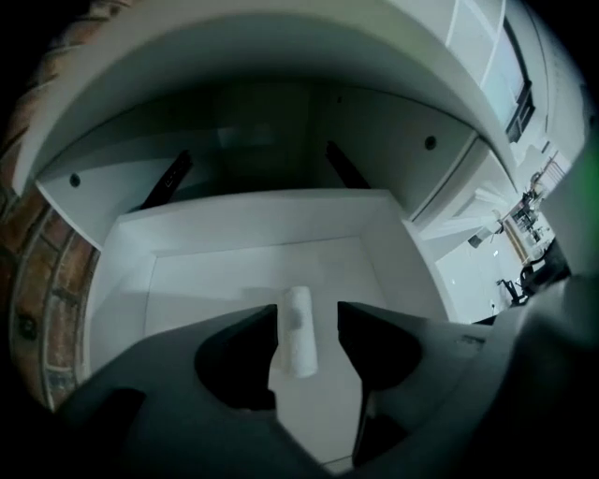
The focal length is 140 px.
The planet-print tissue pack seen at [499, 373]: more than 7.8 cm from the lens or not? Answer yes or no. not in this picture
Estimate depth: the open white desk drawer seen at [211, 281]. about 14.3 cm
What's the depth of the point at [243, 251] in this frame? about 16.5 cm
